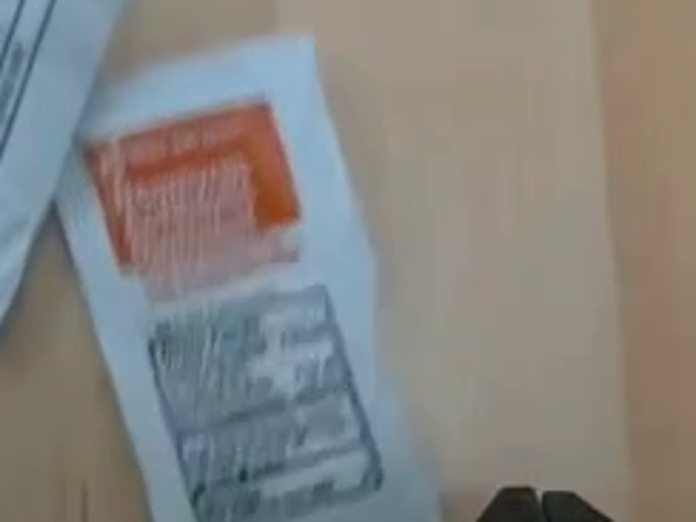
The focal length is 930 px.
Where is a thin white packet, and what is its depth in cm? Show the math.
Location: (206, 203)
Edges: (109, 370), (372, 294)
Apparent span = sqrt((372 - 109)**2 + (370 - 294)**2) = 274 px
Real span ~ 3.1 cm
Distance = focal length * real span / apparent span = 930 * 3.1 / 274 = 10.5 cm
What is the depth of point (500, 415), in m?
0.116
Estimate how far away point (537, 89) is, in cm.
12.2
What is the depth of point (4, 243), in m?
0.097
